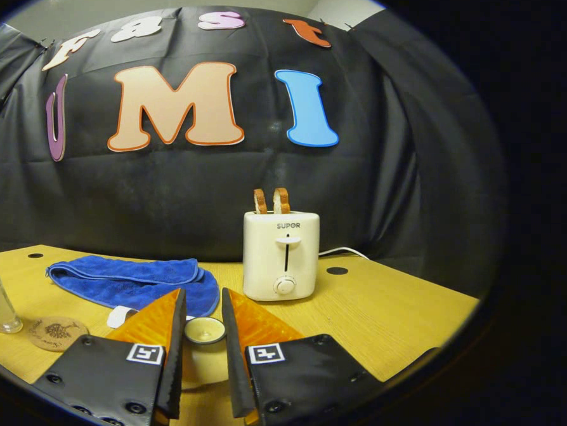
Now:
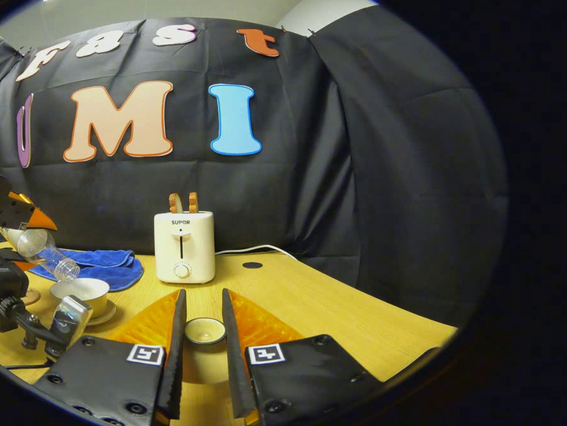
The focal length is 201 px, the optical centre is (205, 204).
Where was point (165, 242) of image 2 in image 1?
[265, 251]
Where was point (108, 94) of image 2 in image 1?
[160, 74]
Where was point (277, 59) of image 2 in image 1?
[331, 50]
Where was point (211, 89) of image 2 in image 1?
[277, 75]
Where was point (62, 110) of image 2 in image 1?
[102, 94]
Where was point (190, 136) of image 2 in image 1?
[263, 123]
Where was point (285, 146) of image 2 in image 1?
[360, 139]
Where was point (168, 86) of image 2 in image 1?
[230, 67]
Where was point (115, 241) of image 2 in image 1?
[173, 246]
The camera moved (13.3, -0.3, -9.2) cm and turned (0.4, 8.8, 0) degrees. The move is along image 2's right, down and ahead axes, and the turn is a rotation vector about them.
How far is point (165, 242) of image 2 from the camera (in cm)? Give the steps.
Same point in image 1: (265, 251)
Lens distortion: too large to triangulate
Estimated depth ≈ 41.2 cm
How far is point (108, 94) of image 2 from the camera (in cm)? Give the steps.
Same point in image 1: (160, 74)
Lens distortion: too large to triangulate
Estimated depth ≈ 57.6 cm
